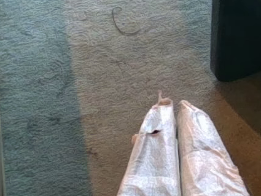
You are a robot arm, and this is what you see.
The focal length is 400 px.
lens-to-surface at (33,117) distance: 0.848m
distance from camera to the surface at (78,49): 0.945m
closest between the surface at (58,5) and the surface at (87,116): the surface at (87,116)
the surface at (56,164)-the surface at (53,44) closer to camera: the surface at (56,164)
camera depth of the surface at (39,43): 0.959m
